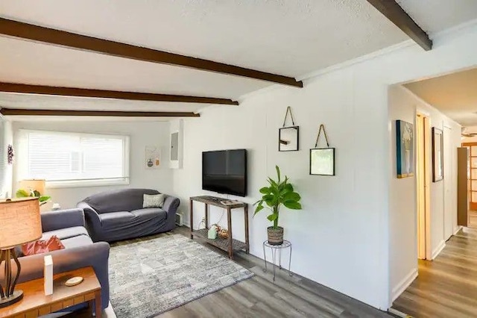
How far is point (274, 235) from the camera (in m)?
3.176
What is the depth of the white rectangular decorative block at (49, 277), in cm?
182.9
